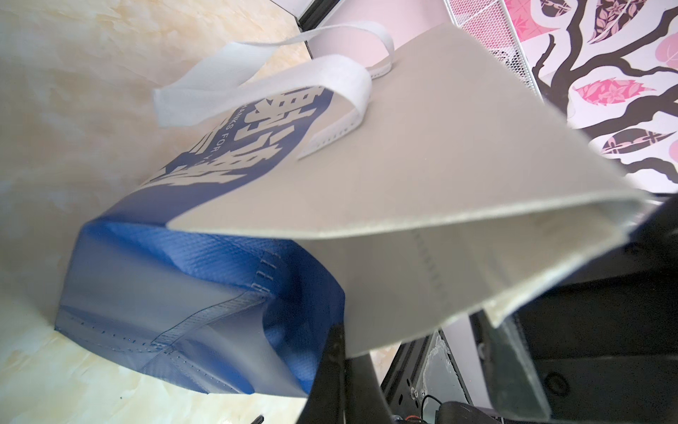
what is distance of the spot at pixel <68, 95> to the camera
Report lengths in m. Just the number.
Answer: 0.195
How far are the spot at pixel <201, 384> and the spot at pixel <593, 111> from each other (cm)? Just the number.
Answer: 60.7
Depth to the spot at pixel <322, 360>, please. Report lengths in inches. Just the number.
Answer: 2.8
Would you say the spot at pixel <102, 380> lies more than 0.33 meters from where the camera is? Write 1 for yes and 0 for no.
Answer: 0
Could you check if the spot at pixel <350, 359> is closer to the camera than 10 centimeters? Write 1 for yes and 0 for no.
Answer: 1
